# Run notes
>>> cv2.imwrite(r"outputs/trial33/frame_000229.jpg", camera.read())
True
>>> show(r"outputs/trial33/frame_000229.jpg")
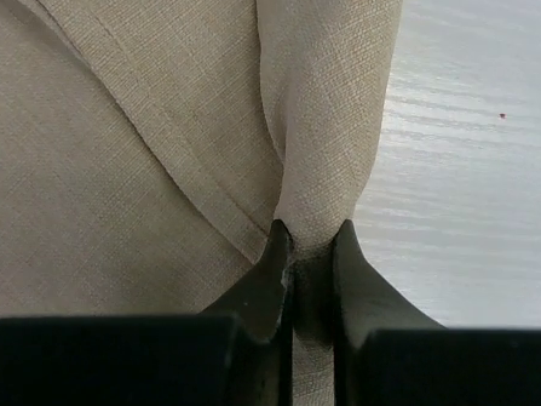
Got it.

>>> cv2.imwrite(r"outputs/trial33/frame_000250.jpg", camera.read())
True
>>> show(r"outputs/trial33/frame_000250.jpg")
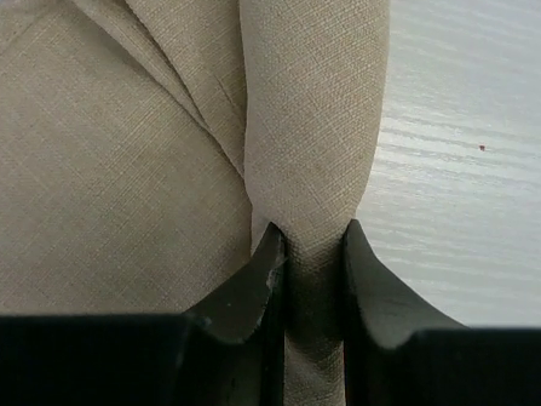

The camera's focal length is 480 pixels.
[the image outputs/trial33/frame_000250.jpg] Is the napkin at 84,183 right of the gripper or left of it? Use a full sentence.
With the gripper as reference, the napkin at 84,183 sits to the left.
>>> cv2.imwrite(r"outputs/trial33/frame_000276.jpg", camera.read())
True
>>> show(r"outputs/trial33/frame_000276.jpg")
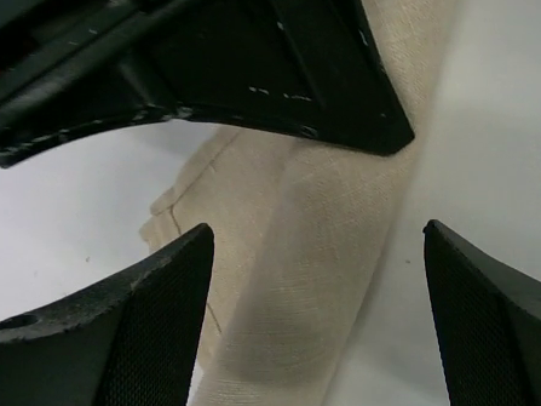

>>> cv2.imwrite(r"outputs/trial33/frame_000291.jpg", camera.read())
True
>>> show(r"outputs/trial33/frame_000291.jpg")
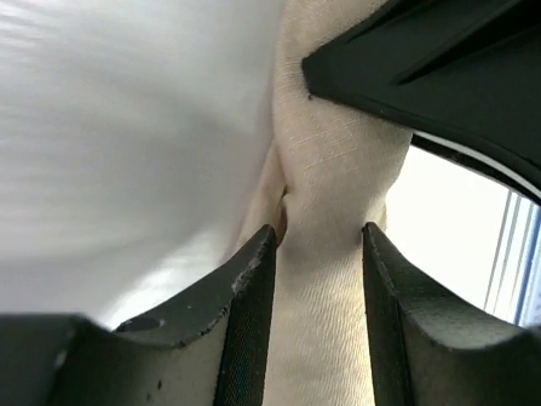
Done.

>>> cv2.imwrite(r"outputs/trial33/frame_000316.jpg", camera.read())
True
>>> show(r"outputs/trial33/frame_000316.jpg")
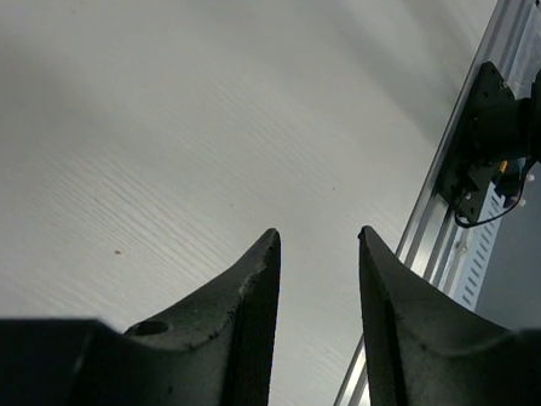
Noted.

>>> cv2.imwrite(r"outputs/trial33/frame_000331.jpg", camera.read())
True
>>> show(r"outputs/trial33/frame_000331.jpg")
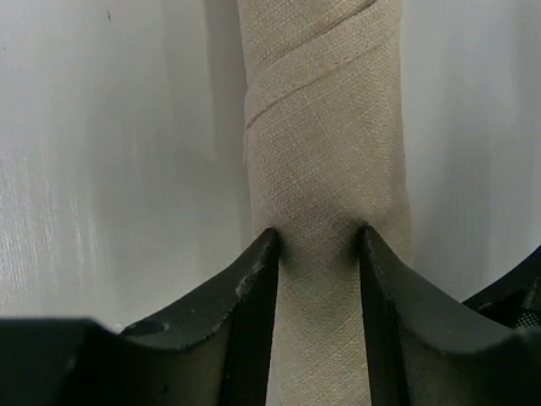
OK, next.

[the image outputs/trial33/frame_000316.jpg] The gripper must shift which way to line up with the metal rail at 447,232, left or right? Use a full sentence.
In the photo, the metal rail at 447,232 is found to the right of the gripper.
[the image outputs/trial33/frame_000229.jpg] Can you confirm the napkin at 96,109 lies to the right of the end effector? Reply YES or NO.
NO
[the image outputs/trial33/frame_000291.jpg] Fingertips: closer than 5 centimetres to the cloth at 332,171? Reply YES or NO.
YES
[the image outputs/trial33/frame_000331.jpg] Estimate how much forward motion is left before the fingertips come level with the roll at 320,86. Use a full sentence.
The forward distance from the fingertips along the approach axis to the roll at 320,86 is 2.1 centimetres.
